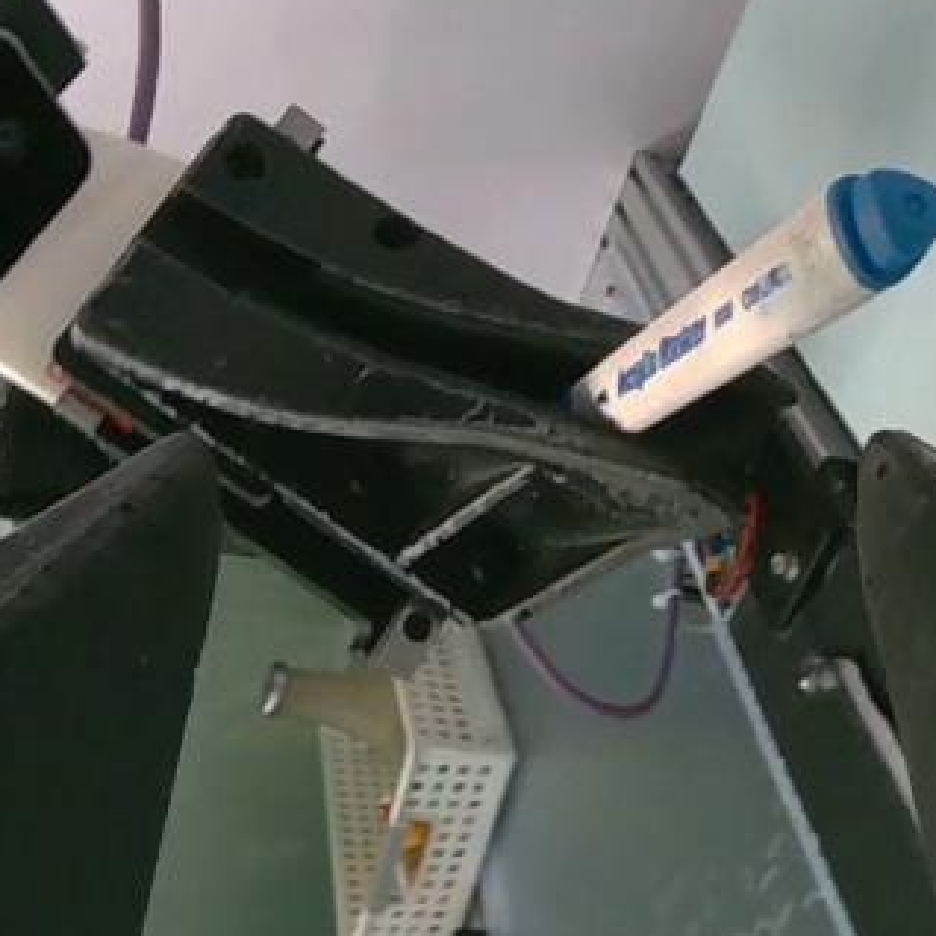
Operator: will need to grip the blue cap located at column 884, row 204, how wide is it
Answer in millimeters. Reply in plain English.
Robot: 12 mm
Operator: i need the depth for the white basket located at column 398, row 902
Answer in millimeters. Reply in plain English.
Robot: Its depth is about 925 mm.
